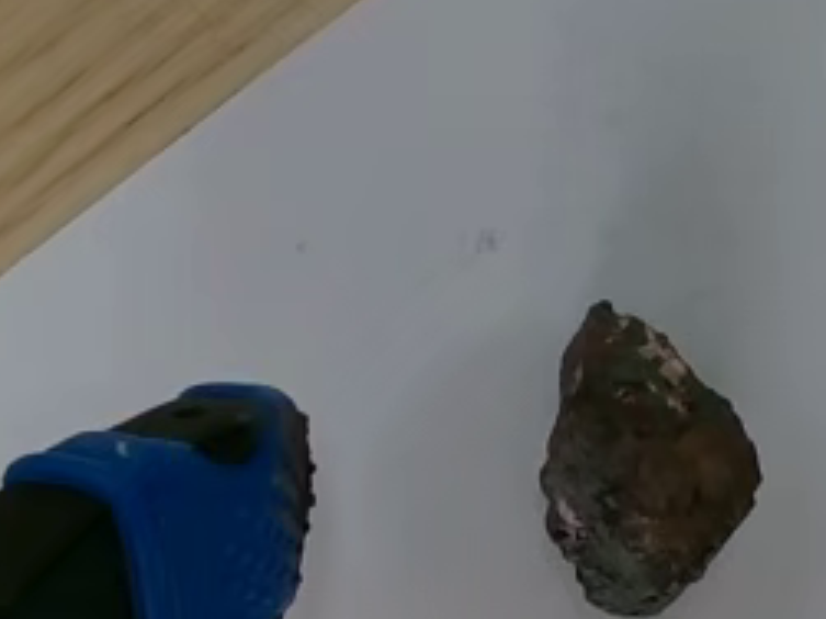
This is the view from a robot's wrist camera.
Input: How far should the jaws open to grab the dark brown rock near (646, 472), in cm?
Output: Approximately 1.9 cm
